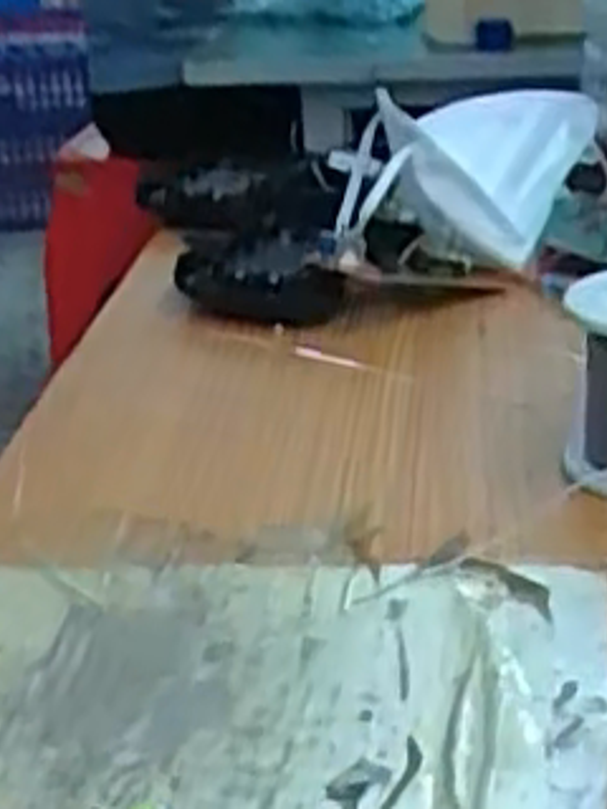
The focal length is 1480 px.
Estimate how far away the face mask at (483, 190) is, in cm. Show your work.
Edges: (354, 158), (583, 156)
Physical size ≈ 11.1 cm
Apparent size = √((583 - 354)² + (158 - 156)²) = 229 px
Depth = focal length × physical size / apparent size = 1480 × 11.1 / 229 = 71.7 cm
